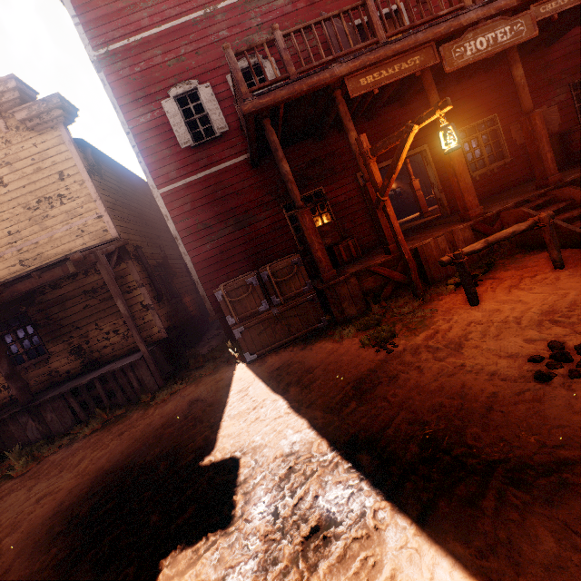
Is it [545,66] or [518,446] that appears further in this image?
[545,66]

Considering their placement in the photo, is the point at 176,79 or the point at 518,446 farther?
the point at 176,79

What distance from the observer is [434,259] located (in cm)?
645

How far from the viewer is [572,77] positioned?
30.4 feet

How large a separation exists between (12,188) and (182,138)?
490 cm

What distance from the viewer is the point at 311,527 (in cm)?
214

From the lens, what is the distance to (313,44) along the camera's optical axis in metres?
8.52

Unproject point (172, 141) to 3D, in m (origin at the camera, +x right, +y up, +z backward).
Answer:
(-3.42, 4.35, -8.46)

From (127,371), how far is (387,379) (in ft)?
20.4

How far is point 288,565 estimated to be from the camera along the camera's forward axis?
6.51 feet

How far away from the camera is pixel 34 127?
26.0ft

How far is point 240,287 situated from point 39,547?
4.67 m

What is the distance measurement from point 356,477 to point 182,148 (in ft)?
29.8

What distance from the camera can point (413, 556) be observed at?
5.70 ft

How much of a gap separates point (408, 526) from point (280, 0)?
1182 centimetres

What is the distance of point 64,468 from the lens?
5125mm

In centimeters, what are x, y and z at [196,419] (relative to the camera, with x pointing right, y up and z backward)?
(-156, -215, -482)

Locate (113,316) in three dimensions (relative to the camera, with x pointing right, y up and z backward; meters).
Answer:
(-5.29, -0.78, -8.70)

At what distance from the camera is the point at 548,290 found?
13.6ft

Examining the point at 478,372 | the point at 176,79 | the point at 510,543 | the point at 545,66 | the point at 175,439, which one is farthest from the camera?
the point at 545,66

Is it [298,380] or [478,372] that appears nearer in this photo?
[478,372]

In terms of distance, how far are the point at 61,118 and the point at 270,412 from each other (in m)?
9.62

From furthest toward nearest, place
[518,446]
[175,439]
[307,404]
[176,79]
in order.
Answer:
1. [176,79]
2. [175,439]
3. [307,404]
4. [518,446]
